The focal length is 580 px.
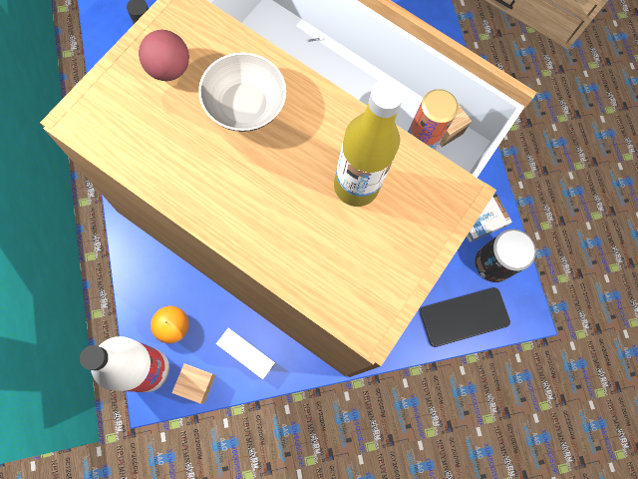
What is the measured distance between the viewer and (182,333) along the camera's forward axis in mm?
983

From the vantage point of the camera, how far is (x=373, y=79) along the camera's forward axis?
97.5cm

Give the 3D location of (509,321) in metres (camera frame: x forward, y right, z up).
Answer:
(1.056, 0.350, -0.151)

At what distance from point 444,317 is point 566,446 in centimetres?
95.0

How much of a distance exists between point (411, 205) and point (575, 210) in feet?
4.508

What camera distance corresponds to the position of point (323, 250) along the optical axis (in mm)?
723

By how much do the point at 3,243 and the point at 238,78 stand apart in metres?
0.786

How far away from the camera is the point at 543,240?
187.3cm

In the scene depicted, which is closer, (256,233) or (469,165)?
(256,233)

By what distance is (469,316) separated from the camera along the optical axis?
1054mm

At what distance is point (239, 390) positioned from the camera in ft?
3.292

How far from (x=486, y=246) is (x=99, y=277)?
121.7cm

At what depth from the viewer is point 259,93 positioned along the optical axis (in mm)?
773

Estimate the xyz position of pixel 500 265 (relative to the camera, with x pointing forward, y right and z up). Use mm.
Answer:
(987, 312, -45)

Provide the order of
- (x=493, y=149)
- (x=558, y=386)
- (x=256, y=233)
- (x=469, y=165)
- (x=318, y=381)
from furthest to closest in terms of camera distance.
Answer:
(x=558, y=386)
(x=318, y=381)
(x=469, y=165)
(x=493, y=149)
(x=256, y=233)

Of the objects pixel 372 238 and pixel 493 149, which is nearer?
pixel 372 238

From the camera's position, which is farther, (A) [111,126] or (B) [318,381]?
(B) [318,381]

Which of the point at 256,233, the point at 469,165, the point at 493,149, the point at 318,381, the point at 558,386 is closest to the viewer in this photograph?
the point at 256,233

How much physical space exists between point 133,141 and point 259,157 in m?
0.165

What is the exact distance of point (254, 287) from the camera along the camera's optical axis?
0.773 m

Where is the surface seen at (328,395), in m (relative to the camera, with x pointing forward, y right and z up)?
(1.703, 0.028, -0.461)

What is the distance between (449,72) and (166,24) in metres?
0.418

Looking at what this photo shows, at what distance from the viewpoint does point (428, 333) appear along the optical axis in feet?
3.417
